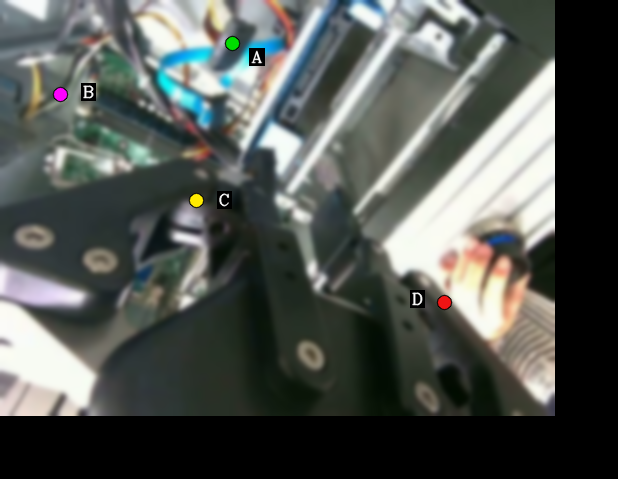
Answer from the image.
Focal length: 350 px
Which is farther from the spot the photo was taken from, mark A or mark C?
mark A
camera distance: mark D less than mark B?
yep
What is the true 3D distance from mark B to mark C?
roughly 0.307 m
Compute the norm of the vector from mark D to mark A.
roughly 0.131 m
